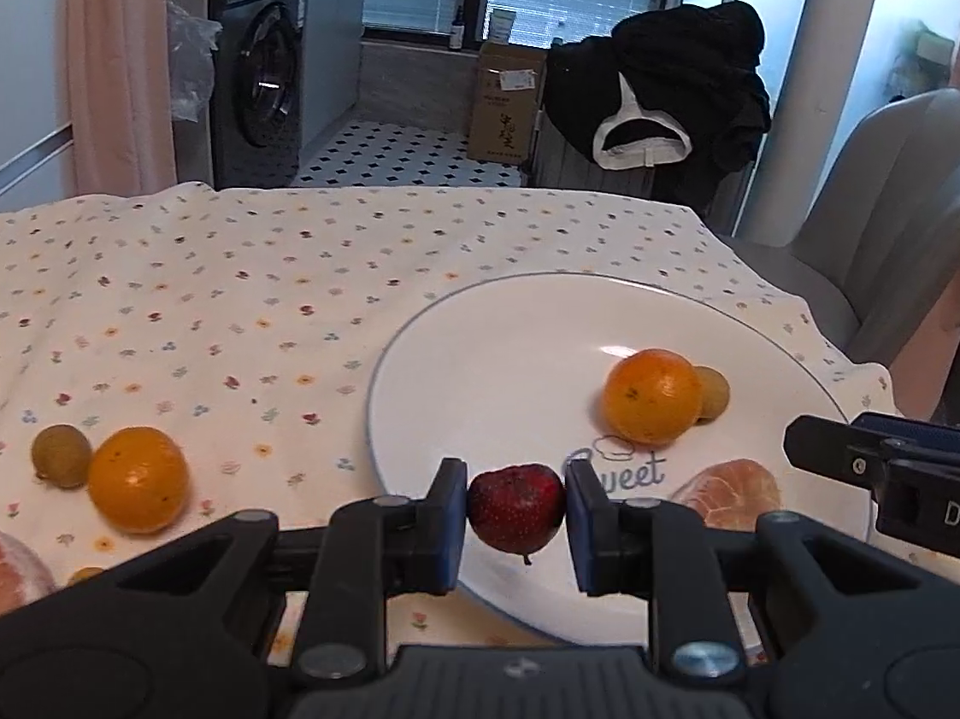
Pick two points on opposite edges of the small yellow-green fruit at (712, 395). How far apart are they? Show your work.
True size ≈ 2.4 cm
Endpoints: (711, 368), (714, 419)
Apparent size = √((714 - 711)² + (419 - 368)²) = 51 px
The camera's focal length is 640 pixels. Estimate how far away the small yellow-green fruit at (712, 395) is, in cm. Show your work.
Distance from the camera = focal length · true size / apparent size = 640 · 2.4 / 51 = 30.1 cm
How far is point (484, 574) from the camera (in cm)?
19.1
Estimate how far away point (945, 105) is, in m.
0.893
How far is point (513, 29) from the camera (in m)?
2.522
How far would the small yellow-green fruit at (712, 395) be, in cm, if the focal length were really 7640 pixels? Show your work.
Distance from the camera = focal length · true size / apparent size = 7640 · 2.4 / 51 = 359.5 cm
